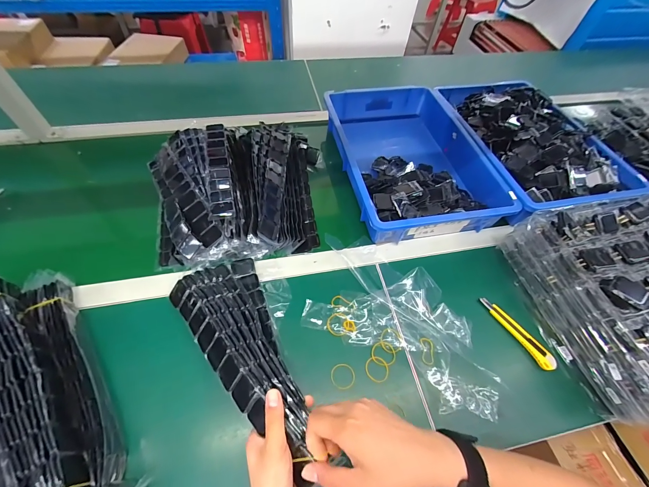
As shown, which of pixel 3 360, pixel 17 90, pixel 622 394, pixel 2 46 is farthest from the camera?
pixel 2 46

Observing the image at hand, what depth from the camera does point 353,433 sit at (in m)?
0.262

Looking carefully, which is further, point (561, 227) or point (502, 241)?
point (502, 241)

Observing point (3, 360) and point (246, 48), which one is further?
point (246, 48)

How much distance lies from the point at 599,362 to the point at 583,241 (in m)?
0.184

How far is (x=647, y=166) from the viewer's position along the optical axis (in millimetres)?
651

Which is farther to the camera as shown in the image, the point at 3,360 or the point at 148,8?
the point at 148,8

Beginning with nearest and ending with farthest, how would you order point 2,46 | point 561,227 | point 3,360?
1. point 3,360
2. point 561,227
3. point 2,46

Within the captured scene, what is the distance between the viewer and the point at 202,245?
0.464m

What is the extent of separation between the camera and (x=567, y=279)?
1.389 feet

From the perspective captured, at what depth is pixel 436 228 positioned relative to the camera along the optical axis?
53.9 centimetres

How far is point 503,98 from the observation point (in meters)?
0.690

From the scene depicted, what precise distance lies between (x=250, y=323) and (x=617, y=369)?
1.607 ft

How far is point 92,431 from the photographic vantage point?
1.060 ft

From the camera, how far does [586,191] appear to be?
55.2cm

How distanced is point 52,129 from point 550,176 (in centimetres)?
108.0

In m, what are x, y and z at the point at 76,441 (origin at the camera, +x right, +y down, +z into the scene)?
(-0.276, 0.220, 0.319)

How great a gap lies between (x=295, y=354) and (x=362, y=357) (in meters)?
0.101

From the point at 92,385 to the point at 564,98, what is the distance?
5.054 ft

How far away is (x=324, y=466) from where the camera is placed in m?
0.275

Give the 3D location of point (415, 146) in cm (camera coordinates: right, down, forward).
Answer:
(24.1, -25.5, 75.5)

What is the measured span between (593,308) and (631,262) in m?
0.109

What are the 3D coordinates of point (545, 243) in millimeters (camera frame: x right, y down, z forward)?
(350, 0, 453)
